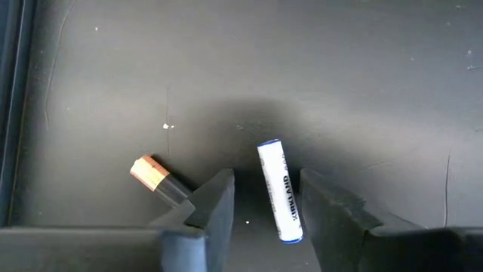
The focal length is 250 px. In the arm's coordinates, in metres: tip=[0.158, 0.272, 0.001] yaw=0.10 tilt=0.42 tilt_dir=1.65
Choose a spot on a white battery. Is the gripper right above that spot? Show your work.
White battery: at (279, 191)
Spot straight below the gripper: (266, 180)
Gap right in the picture ≈ 0.006 m
Gap up in the picture ≈ -0.005 m
Picture right, in the arm's axes = (cos(yaw), sin(yaw)) = (cos(0.10), sin(0.10)) = (0.995, 0.100)
Picture up, in the arm's axes = (-sin(yaw), cos(yaw)) = (-0.100, 0.995)
Move = gap right · picture right + gap up · picture up = 0.006 · (0.995, 0.100) + (-0.005) · (-0.100, 0.995) = (0.006, -0.004) m
Target = tip + move = (0.158, 0.272) + (0.006, -0.004) = (0.164, 0.268) m
Distance to move = √(0.006² + (-0.004)²) = 0.007 m
Lined up (within 0.02 m)? 0.007 < 0.02, so yes
